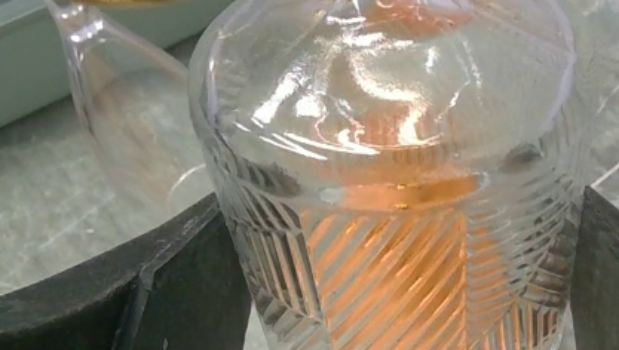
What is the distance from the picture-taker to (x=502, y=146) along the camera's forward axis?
87 millimetres

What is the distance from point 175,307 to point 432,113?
4.9 cm

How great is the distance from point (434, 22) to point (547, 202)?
3.5 centimetres

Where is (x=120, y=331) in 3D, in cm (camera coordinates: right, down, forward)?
(-2.3, 1.9, 8.9)

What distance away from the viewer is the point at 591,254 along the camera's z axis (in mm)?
112

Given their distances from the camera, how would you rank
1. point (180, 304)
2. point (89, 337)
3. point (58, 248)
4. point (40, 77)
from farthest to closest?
point (40, 77), point (58, 248), point (180, 304), point (89, 337)

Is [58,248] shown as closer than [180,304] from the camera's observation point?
No

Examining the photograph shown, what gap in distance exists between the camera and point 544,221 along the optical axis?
103 millimetres

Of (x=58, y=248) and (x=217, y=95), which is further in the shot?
(x=58, y=248)

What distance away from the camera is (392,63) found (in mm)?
90

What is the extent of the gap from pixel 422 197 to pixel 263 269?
0.04m

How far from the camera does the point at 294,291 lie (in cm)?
11.3

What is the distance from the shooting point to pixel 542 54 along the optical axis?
90 mm

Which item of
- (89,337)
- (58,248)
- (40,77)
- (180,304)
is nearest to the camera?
(89,337)

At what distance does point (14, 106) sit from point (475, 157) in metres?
0.54

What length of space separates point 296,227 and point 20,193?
49.0 cm

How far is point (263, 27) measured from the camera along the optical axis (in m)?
0.10

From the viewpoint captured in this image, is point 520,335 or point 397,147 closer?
point 397,147

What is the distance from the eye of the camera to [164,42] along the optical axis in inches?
22.89

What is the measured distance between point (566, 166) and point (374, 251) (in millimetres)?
34

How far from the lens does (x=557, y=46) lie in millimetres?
91

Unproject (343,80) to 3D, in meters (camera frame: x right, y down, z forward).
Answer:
(0.005, -0.013, 0.091)

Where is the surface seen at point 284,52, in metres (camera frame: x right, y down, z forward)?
(-0.003, -0.018, 0.097)
